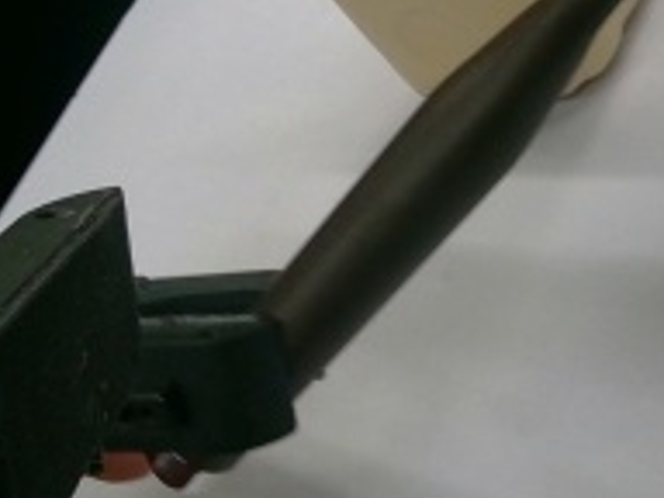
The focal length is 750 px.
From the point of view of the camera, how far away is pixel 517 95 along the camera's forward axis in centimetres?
10.9

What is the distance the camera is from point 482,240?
24.4 centimetres

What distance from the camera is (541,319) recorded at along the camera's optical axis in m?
0.21

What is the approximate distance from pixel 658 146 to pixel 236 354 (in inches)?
5.95

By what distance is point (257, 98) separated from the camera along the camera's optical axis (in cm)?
39.3

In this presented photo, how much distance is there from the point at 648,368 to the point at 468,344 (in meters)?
0.06

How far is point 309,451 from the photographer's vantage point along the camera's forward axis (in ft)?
0.80

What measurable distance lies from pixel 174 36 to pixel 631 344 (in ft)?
1.35

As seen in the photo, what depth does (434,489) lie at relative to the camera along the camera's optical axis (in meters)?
0.21

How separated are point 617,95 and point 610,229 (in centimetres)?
5.2

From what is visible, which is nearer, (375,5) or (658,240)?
(658,240)

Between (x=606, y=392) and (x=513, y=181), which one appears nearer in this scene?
(x=606, y=392)

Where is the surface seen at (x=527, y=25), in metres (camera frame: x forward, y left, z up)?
(0.107, -0.028, 0.032)

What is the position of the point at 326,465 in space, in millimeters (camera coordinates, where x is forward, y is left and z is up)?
(236, 1, -68)

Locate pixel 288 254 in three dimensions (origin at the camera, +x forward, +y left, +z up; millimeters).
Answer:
(307, 17, -2)

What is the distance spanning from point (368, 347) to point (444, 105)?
0.482 feet

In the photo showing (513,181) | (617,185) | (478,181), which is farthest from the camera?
(513,181)

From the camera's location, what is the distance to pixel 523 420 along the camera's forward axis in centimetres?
20.1

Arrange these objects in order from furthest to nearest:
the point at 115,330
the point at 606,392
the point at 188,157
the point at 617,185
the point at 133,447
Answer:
the point at 188,157 > the point at 617,185 > the point at 606,392 > the point at 133,447 > the point at 115,330

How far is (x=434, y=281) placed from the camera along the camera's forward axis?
248 millimetres

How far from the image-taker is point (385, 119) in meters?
0.31

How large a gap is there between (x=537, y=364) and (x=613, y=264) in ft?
0.12

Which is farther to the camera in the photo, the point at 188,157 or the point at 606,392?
the point at 188,157
